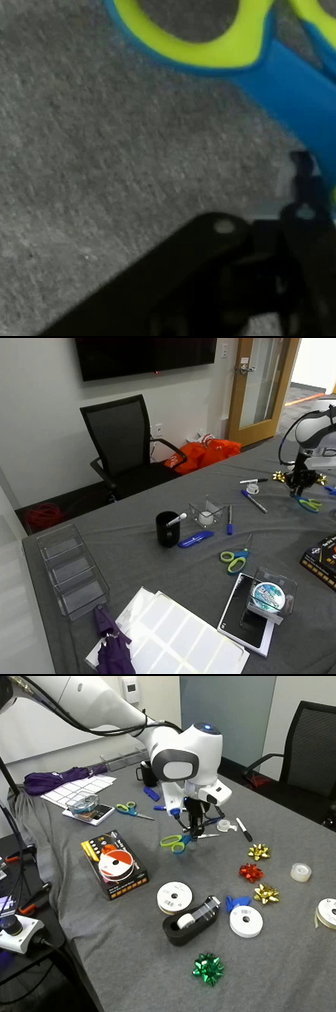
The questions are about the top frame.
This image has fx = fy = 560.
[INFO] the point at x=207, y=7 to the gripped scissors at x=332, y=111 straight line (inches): 3.4
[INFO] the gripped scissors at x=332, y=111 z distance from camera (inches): 5.7
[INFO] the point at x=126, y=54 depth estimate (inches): 8.8
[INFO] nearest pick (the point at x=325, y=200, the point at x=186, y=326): point at x=186, y=326
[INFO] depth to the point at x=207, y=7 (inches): 8.4
